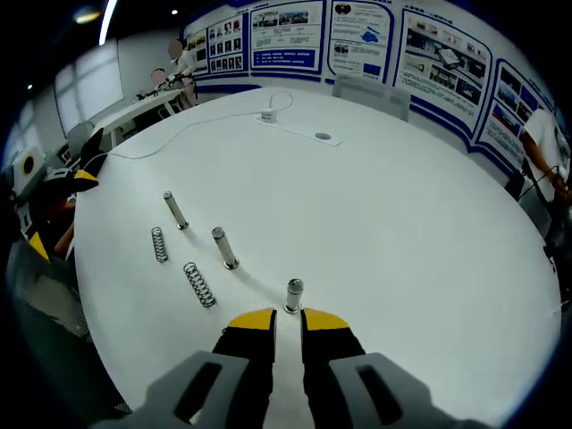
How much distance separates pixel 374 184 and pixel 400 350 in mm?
267

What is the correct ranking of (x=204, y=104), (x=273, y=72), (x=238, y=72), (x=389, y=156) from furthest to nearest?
(x=238, y=72) > (x=273, y=72) > (x=204, y=104) > (x=389, y=156)

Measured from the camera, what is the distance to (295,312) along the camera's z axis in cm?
16.7

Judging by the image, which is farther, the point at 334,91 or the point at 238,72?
the point at 238,72

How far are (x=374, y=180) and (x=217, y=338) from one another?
1.105ft

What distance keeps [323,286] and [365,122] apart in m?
0.60

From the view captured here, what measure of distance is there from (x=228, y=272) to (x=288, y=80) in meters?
2.62

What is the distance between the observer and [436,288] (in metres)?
0.18

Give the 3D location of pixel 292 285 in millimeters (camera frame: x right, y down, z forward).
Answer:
(2, 46, 127)

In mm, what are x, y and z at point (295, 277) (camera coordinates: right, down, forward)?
(6, 60, 192)

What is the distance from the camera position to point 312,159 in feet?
1.14

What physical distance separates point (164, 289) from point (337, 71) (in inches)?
92.28

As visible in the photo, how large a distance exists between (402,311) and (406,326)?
0.02 meters

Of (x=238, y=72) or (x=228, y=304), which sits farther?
(x=238, y=72)

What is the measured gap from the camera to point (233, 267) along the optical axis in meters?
0.20

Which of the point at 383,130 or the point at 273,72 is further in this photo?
the point at 273,72

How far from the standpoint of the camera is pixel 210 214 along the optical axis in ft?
0.80

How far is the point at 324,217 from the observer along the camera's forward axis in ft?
0.82

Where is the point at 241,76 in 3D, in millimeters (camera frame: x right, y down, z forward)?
(-769, -2323, 2304)

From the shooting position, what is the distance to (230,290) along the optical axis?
179 mm

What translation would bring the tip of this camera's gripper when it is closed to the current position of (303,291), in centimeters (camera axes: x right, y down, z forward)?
(1.0, 1.0, 5.6)

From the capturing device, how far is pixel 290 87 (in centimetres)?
205.6

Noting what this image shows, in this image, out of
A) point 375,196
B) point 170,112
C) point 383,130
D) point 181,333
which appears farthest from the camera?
point 170,112

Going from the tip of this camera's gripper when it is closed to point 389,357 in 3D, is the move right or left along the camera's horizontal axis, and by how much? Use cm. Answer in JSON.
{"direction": "right", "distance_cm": 9.5}

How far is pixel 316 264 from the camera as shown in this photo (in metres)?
0.20

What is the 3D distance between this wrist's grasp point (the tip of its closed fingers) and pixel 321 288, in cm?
6.6

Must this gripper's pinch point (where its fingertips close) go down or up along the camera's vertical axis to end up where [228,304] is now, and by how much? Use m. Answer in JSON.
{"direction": "down", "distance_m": 0.022}
